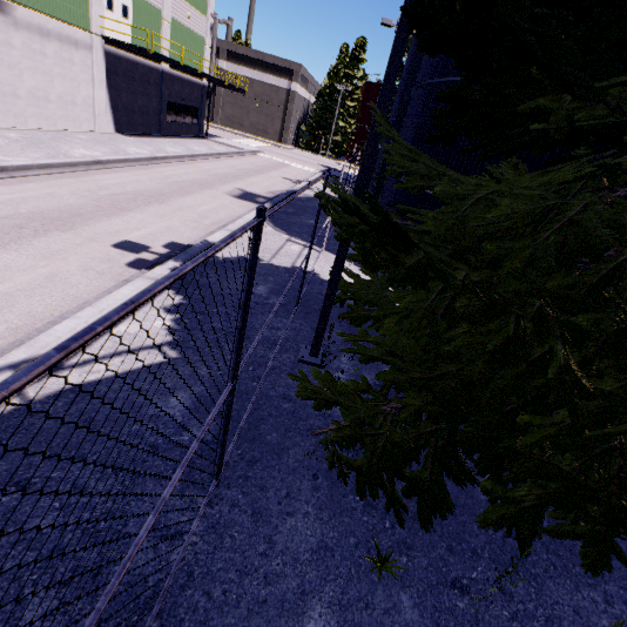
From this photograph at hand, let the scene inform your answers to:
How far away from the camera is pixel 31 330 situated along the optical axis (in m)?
6.27

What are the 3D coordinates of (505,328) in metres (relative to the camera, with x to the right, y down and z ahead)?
(2.14, 0.18, 4.04)

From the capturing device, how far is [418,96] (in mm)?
13771

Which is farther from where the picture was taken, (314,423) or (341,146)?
(341,146)

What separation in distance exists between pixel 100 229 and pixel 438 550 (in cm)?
1117

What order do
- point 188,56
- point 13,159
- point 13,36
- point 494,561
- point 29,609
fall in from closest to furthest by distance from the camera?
point 29,609 → point 494,561 → point 13,159 → point 13,36 → point 188,56

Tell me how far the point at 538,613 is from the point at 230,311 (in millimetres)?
7047

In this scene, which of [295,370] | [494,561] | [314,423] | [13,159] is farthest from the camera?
[13,159]

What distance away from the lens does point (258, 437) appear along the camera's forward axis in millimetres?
5082

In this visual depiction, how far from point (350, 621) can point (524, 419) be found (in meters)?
2.45

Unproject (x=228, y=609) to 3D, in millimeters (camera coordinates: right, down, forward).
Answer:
(-741, 2615, 3183)

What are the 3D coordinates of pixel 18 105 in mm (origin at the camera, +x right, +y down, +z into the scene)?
(-14127, -9913, 19688)

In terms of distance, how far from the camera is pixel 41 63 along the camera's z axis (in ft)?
67.1

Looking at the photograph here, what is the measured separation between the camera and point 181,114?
1405 inches

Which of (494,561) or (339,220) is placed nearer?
(339,220)

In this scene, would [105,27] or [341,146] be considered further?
[341,146]

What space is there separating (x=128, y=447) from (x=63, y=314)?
3.46 m

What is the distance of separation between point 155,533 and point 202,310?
5236 mm

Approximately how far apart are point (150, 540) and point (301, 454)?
1985mm

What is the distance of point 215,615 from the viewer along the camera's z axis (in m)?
3.13

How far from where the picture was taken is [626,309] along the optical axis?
3.46 metres

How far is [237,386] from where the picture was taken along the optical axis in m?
5.95

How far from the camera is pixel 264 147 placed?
51.1 metres
